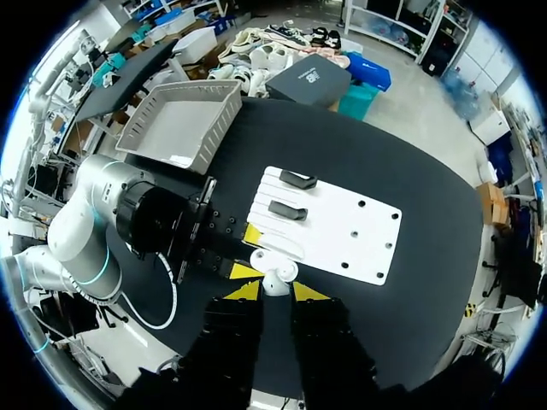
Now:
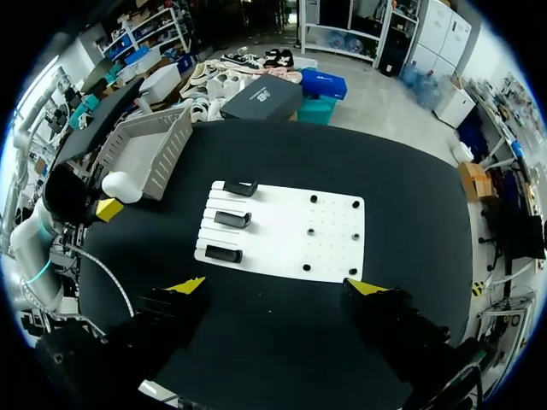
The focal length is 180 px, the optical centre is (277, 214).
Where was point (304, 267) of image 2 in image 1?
[343, 265]
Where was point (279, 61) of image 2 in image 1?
[326, 41]
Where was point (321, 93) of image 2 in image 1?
[365, 81]
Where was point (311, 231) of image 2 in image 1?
[355, 233]
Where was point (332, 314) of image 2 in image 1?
[355, 308]
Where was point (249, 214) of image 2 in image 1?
[305, 210]
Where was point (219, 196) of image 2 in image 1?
[272, 182]
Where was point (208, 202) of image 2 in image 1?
[261, 187]
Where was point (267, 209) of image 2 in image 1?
[319, 205]
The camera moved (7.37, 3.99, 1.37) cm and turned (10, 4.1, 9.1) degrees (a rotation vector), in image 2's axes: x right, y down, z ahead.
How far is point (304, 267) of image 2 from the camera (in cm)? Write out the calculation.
Match in image 1: (343, 265)
Lens distortion: too large to triangulate
Depth by eye: about 27.9 cm
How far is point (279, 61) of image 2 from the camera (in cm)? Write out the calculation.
Match in image 1: (326, 41)
Lens distortion: too large to triangulate
Depth by eye: about 85.2 cm
